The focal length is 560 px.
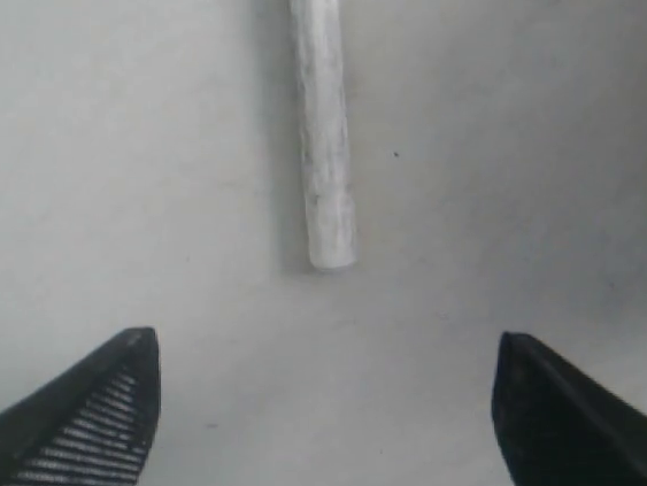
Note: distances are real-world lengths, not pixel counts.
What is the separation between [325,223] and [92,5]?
88mm

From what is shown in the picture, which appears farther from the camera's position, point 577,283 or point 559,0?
point 577,283

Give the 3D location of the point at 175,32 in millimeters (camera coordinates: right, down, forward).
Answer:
(-41, -58, 156)

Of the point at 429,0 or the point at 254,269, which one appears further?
the point at 254,269

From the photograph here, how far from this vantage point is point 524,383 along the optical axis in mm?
105

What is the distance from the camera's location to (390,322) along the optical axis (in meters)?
0.178

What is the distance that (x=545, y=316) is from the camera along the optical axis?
0.176 metres

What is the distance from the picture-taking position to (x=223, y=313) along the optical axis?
179 mm

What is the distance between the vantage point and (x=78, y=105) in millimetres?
163

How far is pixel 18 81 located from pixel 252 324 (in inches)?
3.85

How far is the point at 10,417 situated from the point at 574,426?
0.082 m

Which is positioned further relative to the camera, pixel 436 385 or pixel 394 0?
pixel 436 385

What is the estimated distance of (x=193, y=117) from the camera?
0.163 m

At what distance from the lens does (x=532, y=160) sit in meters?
0.163

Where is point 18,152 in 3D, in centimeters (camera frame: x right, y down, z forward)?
(-8.9, -2.7, 16.7)

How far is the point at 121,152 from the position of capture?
0.545ft

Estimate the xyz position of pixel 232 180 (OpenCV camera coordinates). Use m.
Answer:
(-0.027, -0.018, 0.167)

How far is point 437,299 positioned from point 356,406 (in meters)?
0.044

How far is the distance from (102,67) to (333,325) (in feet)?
0.334

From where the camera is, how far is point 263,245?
172mm
